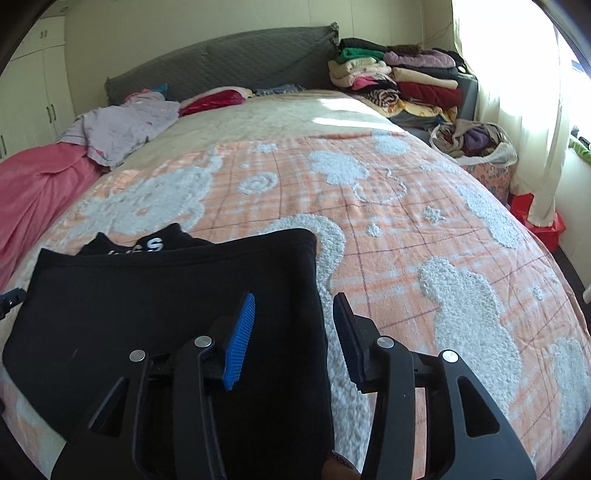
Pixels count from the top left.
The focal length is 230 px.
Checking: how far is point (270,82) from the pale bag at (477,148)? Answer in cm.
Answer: About 152.6 centimetres.
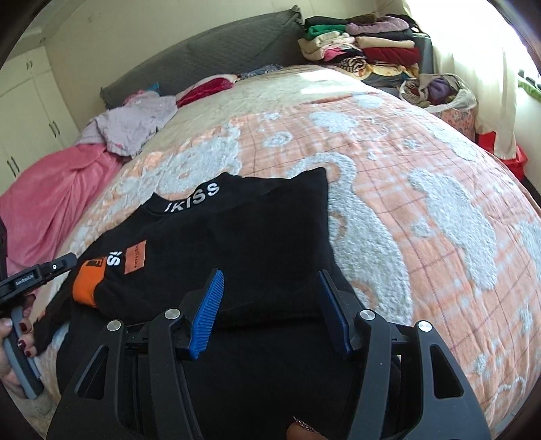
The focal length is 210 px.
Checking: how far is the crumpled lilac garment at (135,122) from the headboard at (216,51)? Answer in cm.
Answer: About 119.4 centimetres.
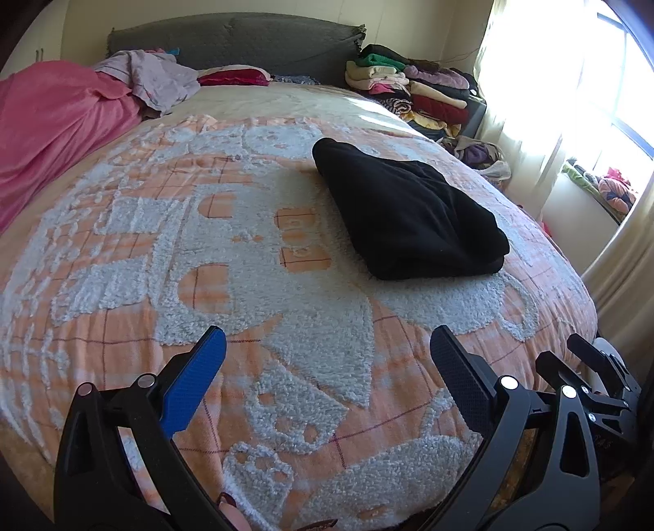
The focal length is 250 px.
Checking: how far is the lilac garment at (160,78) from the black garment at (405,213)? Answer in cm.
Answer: About 102.3 centimetres.
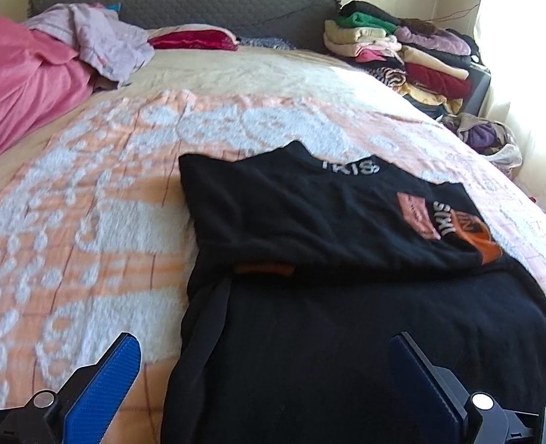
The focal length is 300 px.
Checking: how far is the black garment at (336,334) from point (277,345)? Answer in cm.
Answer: About 4.3 centimetres.
